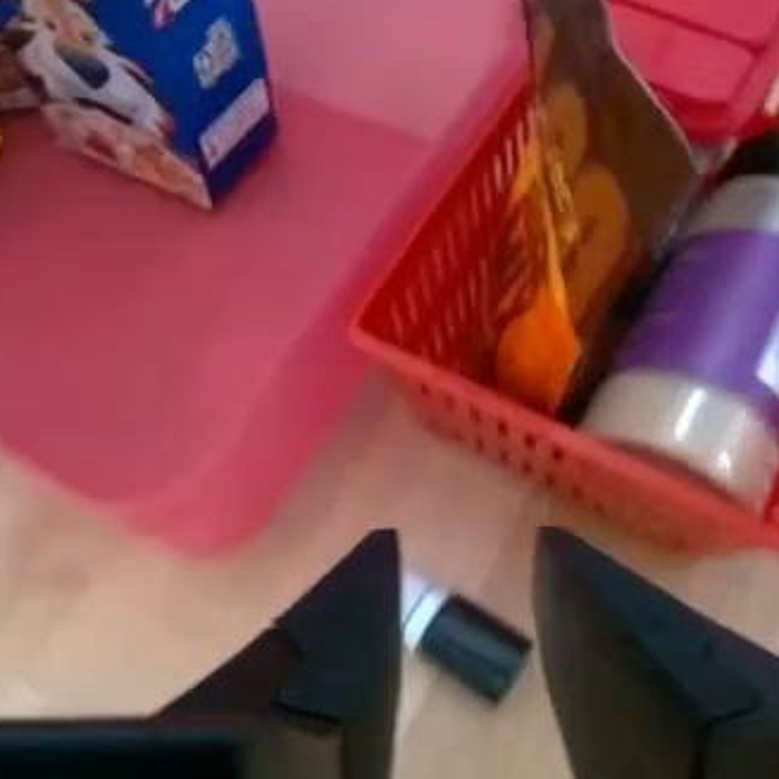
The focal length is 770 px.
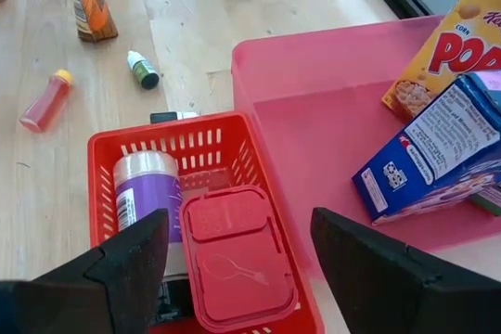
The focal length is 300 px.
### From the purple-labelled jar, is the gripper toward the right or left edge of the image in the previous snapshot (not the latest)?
Left

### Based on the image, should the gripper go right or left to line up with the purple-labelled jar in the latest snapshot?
Left

